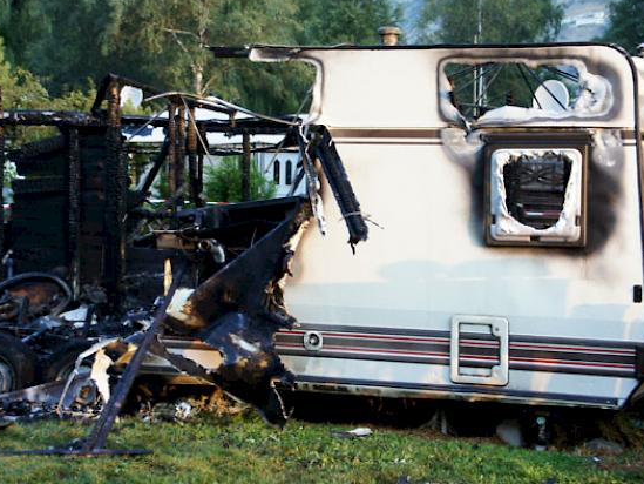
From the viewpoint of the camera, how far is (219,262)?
25.9 ft

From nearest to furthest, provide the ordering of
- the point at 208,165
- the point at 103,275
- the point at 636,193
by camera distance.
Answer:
the point at 636,193 → the point at 103,275 → the point at 208,165

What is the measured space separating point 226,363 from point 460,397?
1.67m

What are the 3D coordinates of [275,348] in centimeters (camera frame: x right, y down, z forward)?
(-34, 77, 753)

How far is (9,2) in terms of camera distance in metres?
43.0

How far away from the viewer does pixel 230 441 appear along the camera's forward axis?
23.2 ft

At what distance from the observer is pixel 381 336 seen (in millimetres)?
7420

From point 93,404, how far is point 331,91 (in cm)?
304

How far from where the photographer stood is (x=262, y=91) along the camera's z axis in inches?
1808

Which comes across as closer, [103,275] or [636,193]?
[636,193]

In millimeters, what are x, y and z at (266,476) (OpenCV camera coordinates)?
(-330, 1400, 6214)

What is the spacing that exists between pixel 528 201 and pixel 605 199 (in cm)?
52

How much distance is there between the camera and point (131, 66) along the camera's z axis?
43640 millimetres

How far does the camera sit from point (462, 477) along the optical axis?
6.31 meters

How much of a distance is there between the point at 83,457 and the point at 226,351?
1.33 m

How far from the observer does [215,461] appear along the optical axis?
650cm

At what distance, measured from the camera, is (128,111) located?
27.9 metres

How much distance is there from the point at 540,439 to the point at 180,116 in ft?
12.7

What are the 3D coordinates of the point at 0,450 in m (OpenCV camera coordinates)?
(-2.09, 1.35, 6.75)

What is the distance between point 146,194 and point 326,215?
11.0 feet

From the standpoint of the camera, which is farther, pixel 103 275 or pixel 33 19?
pixel 33 19

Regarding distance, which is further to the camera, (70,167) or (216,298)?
(70,167)

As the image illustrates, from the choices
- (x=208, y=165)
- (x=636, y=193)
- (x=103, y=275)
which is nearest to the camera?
(x=636, y=193)
